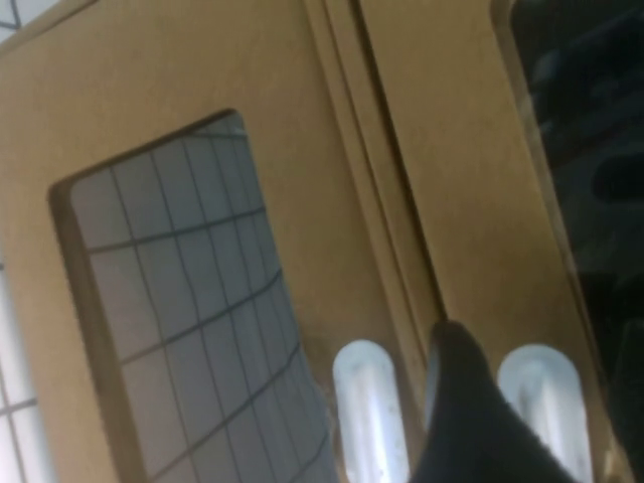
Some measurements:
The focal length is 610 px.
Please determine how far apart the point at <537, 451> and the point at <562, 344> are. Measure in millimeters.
62
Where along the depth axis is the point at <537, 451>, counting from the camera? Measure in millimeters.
70
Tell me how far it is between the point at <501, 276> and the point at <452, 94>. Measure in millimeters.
40
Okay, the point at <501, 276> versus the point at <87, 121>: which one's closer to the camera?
point at <501, 276>
